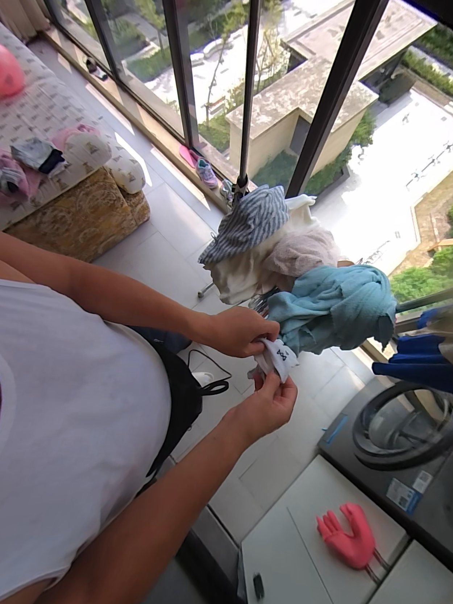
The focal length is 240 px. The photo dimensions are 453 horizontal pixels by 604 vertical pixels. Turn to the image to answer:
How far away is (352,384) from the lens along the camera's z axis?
1.42 metres

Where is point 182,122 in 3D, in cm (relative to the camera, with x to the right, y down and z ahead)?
(-29.9, -122.8, 160.8)

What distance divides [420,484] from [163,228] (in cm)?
183.1

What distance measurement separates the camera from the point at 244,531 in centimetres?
118.2

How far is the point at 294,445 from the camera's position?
133.1 cm

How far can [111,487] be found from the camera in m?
0.28

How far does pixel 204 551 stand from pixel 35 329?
157.0 cm

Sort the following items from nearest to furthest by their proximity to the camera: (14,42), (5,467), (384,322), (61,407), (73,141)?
1. (5,467)
2. (61,407)
3. (384,322)
4. (73,141)
5. (14,42)

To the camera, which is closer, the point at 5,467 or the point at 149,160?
the point at 5,467

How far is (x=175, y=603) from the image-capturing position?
114.7 cm

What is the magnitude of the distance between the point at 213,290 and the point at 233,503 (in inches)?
46.72

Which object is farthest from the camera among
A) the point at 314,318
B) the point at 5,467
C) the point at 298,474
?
the point at 298,474

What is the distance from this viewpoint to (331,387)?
141.9 cm

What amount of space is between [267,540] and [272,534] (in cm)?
2.8

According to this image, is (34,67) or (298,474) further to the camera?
(34,67)

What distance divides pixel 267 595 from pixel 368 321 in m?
1.07

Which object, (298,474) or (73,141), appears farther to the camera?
(298,474)

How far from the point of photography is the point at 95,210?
4.005 feet

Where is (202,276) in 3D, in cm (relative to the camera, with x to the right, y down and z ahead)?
(-15.8, -17.2, 156.2)

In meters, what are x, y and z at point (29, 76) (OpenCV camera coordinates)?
(-1.173, -1.342, 1.399)

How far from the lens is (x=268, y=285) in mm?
934

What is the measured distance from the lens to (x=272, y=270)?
873 millimetres

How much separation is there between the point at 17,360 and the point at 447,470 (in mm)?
1360
